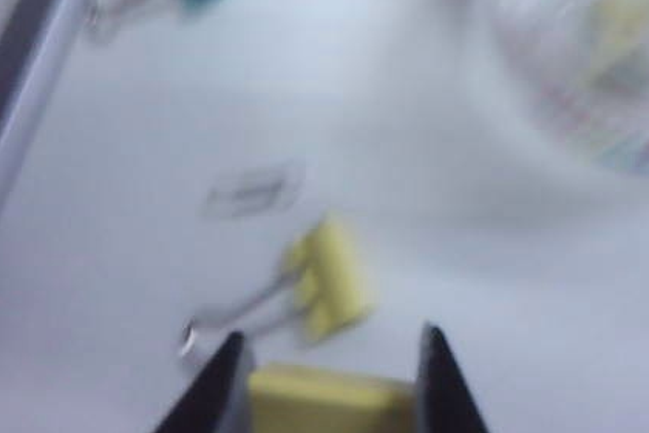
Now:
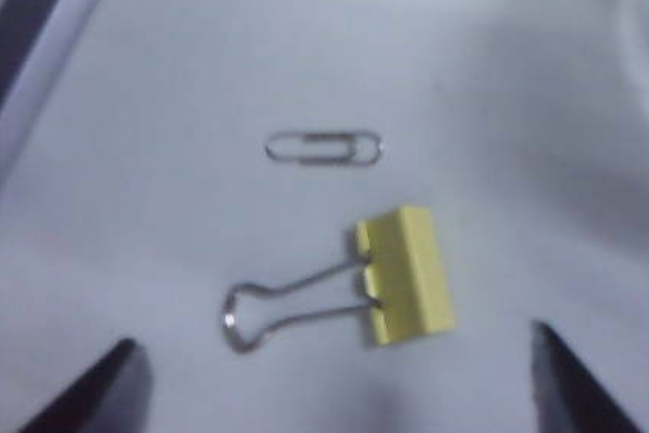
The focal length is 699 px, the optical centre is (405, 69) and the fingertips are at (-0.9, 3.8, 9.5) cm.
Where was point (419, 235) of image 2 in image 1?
[342, 239]
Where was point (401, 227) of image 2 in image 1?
[327, 233]
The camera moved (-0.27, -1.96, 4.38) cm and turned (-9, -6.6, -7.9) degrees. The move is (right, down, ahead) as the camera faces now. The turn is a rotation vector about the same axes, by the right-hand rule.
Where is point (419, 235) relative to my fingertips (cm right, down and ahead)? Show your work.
In image 1: (342, 239)
Lens distortion: small
With the camera's turn undone = (342, 239) rotated by (9, 6.6, 7.9) degrees = (409, 121)
Disparity in y = 121 - 235 = -114 px
Pixels from centre = 121 - 69 = 52 px
Depth = (focal length × move down - pixels from centre × move ahead) / disparity = (699 × (-1.96) - 52 × 4.38) / (-114) = (-1370.04 - 227.76) / (-114) = -1597.8 / (-114) = 14.0 cm
Right of the camera = (x - centre x) × depth / focal length = (419 - 405) × 14.0 / 699 = 0.3 cm
Down from the camera = (y - centre y) × depth / focal length = (235 - 69) × 14.0 / 699 = 3.3 cm
From the fingertips = (right, down, depth) - fingertips = (0.3, 3.3, 14.0) - (-0.9, 3.8, 9.5) = (1.2, -0.5, 4.5) cm
If I closed now, would that point be between the fingertips? no
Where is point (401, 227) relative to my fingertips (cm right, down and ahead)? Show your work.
In image 1: (327, 233)
Lens distortion: small
With the camera's turn undone = (327, 233) rotated by (9, 6.6, 7.9) degrees = (395, 113)
Disparity in y = 113 - 227 = -114 px
Pixels from centre = 113 - 69 = 44 px
Depth = (focal length × move down - pixels from centre × move ahead) / disparity = (699 × (-1.96) - 44 × 4.38) / (-114) = (-1370.04 - 192.72) / (-114) = -1562.76 / (-114) = 13.7 cm
Right of the camera = (x - centre x) × depth / focal length = (401 - 405) × 13.7 / 699 = -0.1 cm
Down from the camera = (y - centre y) × depth / focal length = (227 - 69) × 13.7 / 699 = 3.1 cm
From the fingertips = (right, down, depth) - fingertips = (-0.1, 3.1, 13.7) - (-0.9, 3.8, 9.5) = (0.8, -0.7, 4.2) cm
If I closed now, would that point be between the fingertips? no
